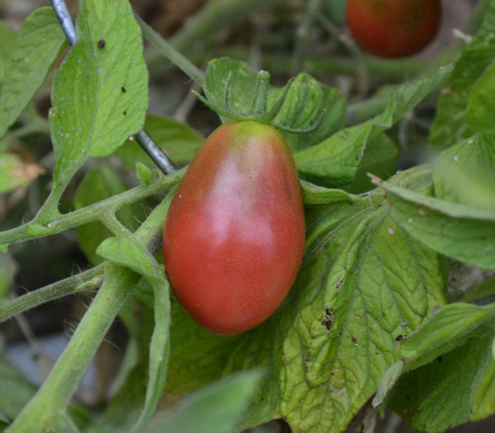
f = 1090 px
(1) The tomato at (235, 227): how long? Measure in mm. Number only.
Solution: 63
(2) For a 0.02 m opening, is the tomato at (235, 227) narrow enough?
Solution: nope
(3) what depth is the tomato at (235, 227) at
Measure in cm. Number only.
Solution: 31.6
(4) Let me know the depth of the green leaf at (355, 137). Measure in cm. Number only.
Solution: 34.7
